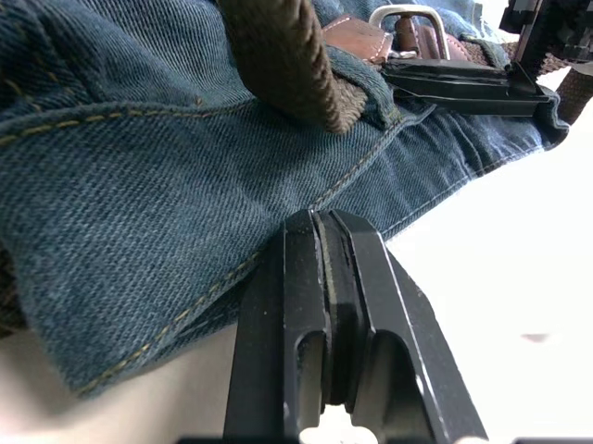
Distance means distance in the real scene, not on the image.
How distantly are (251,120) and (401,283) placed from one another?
6.1 cm

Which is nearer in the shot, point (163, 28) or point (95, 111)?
point (95, 111)

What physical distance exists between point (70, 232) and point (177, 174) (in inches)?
0.94

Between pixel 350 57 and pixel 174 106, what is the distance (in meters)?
0.065

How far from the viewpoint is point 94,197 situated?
0.065 metres

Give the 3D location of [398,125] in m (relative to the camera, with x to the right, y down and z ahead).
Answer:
(0.036, -0.034, 0.129)

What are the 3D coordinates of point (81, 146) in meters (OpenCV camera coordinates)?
(-0.039, -0.013, 0.065)

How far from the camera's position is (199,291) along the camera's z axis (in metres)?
0.077

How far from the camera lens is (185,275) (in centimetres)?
7.5

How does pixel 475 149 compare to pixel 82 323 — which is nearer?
pixel 82 323

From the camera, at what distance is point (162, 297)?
0.071m

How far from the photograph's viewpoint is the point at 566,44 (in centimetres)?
16.5

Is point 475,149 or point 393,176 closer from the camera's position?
point 393,176

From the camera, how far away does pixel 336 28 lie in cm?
14.6

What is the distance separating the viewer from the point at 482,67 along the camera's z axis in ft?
0.547

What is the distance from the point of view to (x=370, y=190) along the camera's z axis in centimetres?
11.9

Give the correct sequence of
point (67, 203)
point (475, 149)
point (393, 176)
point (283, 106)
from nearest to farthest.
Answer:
point (67, 203), point (283, 106), point (393, 176), point (475, 149)

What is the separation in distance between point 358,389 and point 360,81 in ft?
0.302

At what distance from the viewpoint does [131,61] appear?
0.076 meters

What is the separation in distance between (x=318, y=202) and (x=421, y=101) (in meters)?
0.080

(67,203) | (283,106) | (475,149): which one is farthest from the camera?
(475,149)

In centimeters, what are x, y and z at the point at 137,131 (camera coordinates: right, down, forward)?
(-3.2, -1.8, 7.2)
